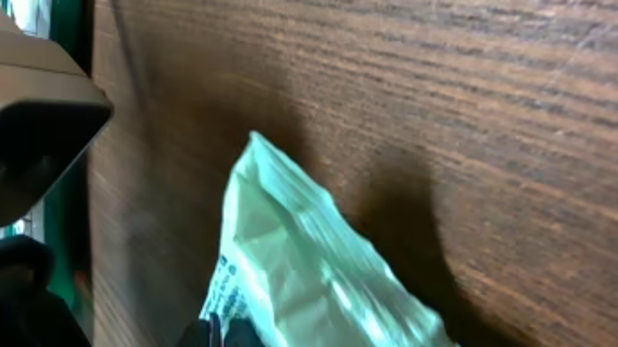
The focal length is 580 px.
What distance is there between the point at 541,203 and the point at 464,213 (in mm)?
11

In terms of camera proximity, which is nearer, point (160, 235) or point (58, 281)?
point (160, 235)

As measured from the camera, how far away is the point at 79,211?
21.7cm

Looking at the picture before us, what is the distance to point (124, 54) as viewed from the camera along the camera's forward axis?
16.5 cm

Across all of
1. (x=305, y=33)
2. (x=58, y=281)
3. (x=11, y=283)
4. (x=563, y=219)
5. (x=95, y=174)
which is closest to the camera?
(x=563, y=219)

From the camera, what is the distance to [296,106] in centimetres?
10.7

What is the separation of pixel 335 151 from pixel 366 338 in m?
0.033

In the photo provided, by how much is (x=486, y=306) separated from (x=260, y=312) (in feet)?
0.099

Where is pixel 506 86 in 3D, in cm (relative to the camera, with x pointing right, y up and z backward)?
(2.4, 1.1, -7.5)

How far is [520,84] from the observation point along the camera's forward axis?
0.074 m

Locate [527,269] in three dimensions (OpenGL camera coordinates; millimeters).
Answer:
(27, -12, -78)

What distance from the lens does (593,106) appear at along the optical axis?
6.8 cm

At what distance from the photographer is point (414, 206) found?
90mm

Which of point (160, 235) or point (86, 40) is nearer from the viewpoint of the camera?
point (160, 235)

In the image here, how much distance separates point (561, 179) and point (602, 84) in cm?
1.2

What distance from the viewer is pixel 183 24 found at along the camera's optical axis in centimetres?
13.5

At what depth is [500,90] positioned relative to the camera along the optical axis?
7.6 centimetres

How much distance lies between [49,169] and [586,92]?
0.108m

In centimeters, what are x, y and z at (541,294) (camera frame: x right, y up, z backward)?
(2.8, -1.5, -7.7)

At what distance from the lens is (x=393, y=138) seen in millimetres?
91

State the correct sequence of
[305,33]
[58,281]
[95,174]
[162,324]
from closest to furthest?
[305,33], [162,324], [95,174], [58,281]

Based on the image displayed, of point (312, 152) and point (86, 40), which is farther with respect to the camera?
point (86, 40)

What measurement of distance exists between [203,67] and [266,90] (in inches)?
0.97
